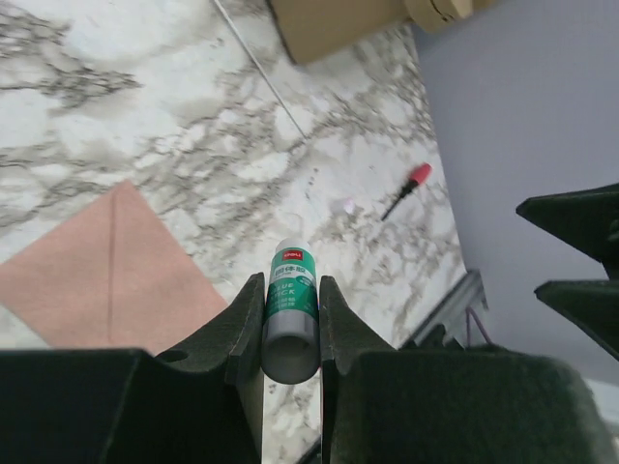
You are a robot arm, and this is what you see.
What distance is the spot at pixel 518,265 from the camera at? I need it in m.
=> approximately 0.739 m
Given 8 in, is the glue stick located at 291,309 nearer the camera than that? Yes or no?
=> yes
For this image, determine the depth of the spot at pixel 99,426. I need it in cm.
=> approximately 3.0 cm
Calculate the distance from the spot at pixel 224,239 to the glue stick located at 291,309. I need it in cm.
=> approximately 24.8 cm
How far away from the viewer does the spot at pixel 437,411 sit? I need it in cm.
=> approximately 3.0 cm
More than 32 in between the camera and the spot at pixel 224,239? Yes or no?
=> no
